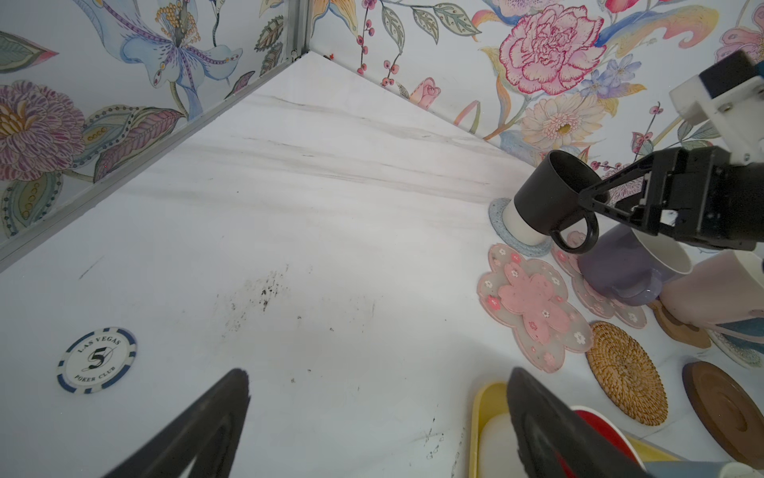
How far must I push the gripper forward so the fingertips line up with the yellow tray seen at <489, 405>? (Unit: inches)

3.6 in.

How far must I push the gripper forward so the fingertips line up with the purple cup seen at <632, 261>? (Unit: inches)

8.9 in.

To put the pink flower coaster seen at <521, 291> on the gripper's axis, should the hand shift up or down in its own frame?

Down.

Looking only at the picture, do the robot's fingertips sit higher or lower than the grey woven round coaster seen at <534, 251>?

Lower.

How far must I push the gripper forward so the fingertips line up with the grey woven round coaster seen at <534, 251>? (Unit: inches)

10.9 in.

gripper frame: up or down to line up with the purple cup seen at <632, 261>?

Down.

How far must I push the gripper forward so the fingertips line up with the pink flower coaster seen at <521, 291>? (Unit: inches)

8.5 in.

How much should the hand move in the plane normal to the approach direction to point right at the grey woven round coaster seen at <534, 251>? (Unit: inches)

9.2 in right and 4.5 in down.

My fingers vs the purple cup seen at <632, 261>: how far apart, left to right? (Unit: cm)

33.0 cm right.

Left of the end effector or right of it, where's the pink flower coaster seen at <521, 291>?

Right.

